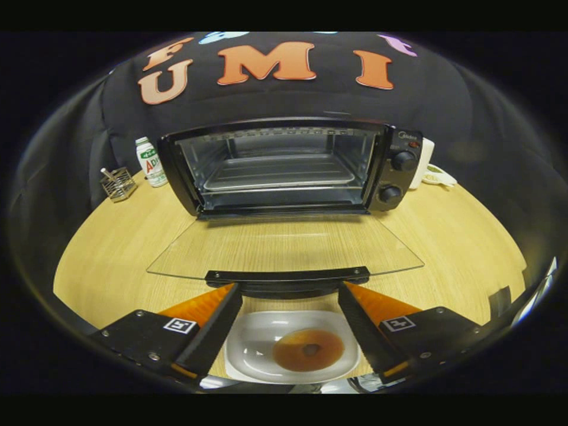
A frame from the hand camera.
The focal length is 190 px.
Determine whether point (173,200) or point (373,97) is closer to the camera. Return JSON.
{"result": "point (173,200)"}
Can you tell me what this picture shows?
A fisheye view from a gripper shows an open black toaster oven on a wooden table, with a white dish holding something brown in front of it.
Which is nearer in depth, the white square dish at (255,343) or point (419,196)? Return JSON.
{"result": "white square dish at (255,343)"}
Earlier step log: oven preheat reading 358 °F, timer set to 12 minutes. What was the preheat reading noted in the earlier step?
358 °F
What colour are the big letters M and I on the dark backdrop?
Orange
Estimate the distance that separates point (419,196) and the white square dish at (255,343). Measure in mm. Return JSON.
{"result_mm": 500}
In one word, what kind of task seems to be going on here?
Cooking
